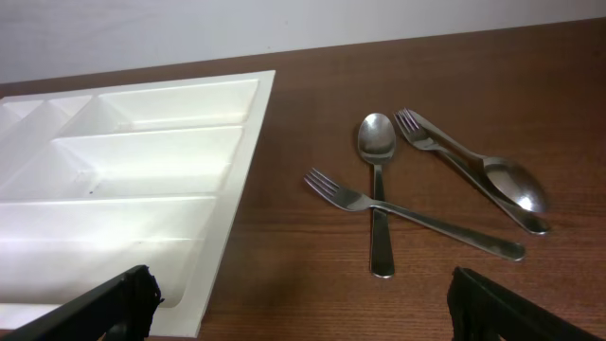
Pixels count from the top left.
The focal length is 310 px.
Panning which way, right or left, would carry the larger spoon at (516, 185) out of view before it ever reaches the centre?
left

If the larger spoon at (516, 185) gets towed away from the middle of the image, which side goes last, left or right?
left

